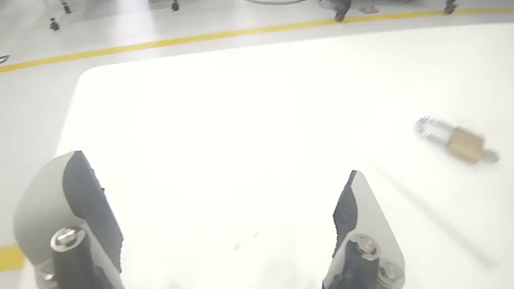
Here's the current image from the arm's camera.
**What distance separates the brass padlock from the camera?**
The distance between the lens and the brass padlock is 0.297m.

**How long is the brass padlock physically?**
Measured end to end, the brass padlock is approximately 0.102m.

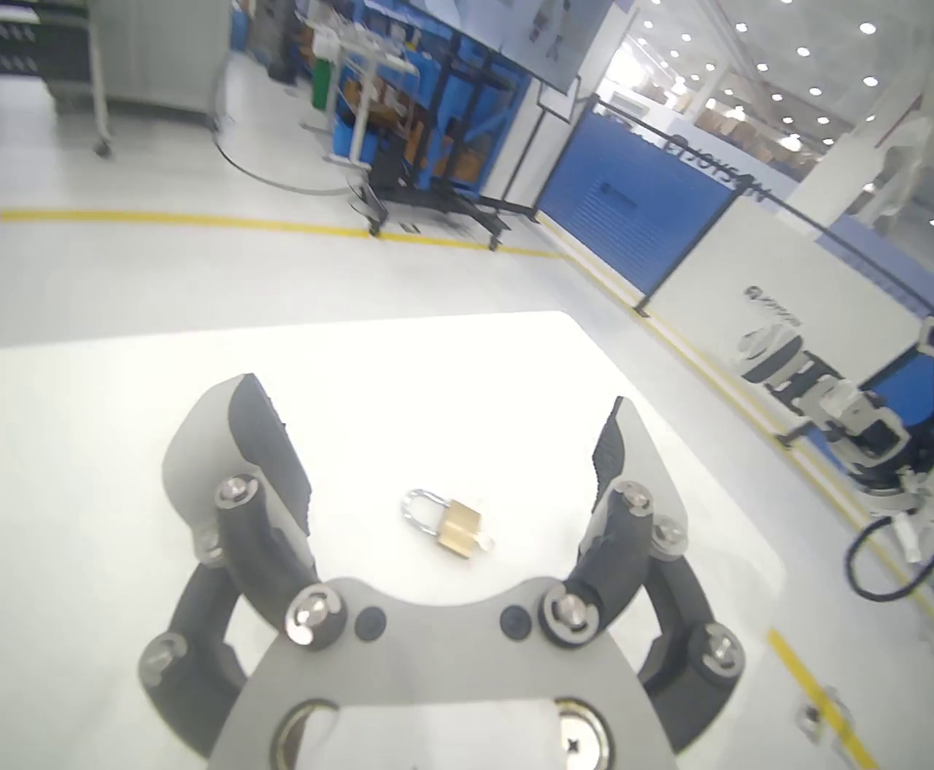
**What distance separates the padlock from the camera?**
The distance between the lens and the padlock is 0.320m.

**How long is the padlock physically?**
Measured end to end, the padlock is approximately 0.098m.

